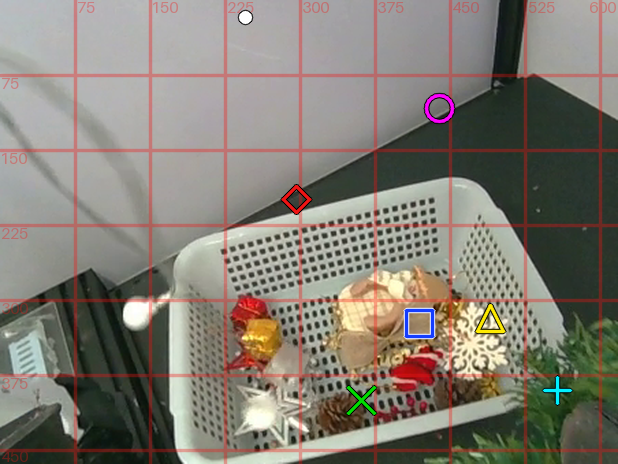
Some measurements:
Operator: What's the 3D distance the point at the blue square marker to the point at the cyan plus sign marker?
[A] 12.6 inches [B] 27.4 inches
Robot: [A] 12.6 inches
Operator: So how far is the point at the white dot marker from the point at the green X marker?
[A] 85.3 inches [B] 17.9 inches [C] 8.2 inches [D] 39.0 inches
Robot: [B] 17.9 inches
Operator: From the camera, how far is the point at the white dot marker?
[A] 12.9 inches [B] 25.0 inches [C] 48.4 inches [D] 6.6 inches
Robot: [B] 25.0 inches
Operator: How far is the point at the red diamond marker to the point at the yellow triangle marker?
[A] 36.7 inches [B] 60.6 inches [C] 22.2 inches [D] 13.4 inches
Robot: [D] 13.4 inches
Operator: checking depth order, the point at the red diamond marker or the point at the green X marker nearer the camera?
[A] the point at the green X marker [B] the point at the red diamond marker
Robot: [A] the point at the green X marker
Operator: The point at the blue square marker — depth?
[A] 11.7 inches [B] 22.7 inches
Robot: [B] 22.7 inches
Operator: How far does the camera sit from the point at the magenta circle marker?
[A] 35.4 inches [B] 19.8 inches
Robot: [A] 35.4 inches
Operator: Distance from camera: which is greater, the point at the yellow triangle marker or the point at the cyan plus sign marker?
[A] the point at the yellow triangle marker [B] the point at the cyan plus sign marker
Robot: [A] the point at the yellow triangle marker
